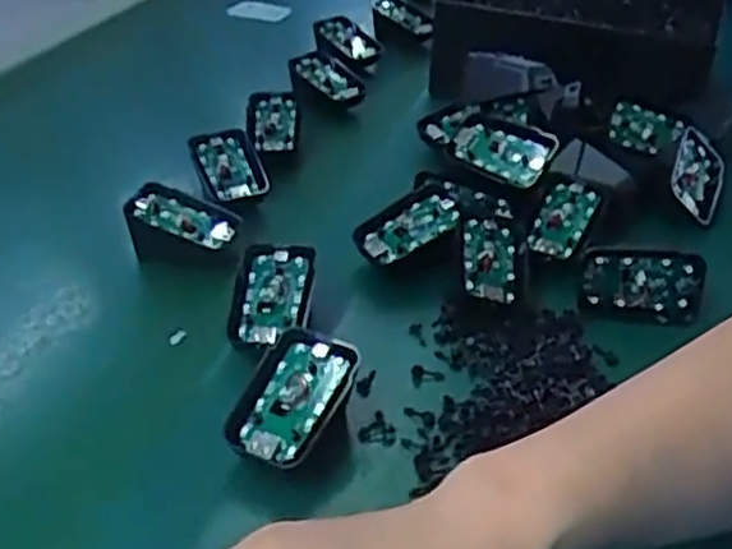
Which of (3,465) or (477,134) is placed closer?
(477,134)

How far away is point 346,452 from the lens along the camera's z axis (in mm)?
417

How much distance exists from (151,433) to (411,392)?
1.738 ft

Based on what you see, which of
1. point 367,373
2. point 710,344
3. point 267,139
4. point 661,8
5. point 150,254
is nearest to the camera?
point 710,344

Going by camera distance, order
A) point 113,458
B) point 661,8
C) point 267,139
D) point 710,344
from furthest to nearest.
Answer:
point 113,458, point 661,8, point 267,139, point 710,344

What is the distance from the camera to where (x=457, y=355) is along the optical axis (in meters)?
0.47

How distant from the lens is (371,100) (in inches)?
29.91

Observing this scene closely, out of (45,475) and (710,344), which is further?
(45,475)

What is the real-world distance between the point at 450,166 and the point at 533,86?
9.5cm

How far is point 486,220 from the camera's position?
1.697 feet

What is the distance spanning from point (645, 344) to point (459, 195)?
0.15 metres

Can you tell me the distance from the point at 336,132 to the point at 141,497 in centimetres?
46.8

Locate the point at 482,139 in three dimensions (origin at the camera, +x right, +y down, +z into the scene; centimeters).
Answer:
(7.7, -9.0, 57.0)

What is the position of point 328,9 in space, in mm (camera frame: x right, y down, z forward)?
(-52, -372, 1204)

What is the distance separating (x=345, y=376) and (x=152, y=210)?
8.21 inches

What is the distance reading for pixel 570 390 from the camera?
0.44 metres

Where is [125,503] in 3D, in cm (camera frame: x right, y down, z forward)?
(-25.6, 24.5, 91.5)

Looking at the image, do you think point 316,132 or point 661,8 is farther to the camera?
point 661,8

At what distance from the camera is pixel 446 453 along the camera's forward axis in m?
0.41

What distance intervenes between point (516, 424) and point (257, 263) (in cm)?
16.9

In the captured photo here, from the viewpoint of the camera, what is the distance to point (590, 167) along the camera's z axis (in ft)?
1.89

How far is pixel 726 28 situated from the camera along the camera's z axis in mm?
700

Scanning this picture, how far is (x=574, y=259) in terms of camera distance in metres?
0.53
